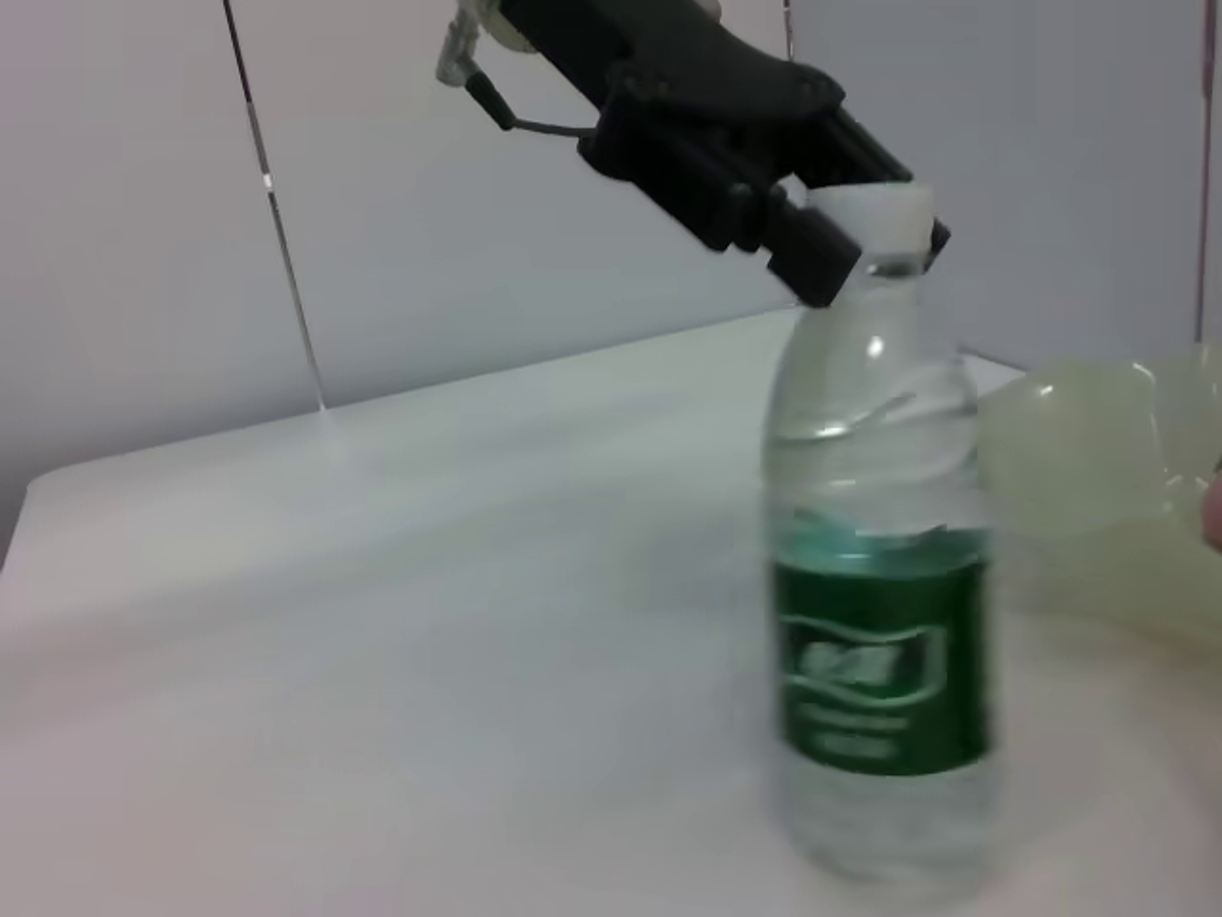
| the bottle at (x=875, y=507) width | 6 cm |
